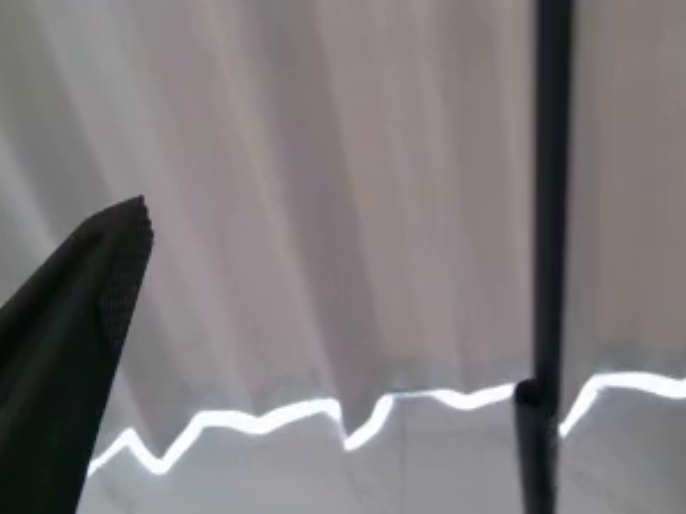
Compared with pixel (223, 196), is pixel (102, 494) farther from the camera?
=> yes
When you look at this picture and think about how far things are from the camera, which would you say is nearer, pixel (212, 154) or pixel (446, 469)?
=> pixel (212, 154)
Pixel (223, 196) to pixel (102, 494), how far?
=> about 59.5 centimeters
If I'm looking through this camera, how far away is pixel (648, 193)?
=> about 110.9 centimeters
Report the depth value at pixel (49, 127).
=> about 104.7 centimeters
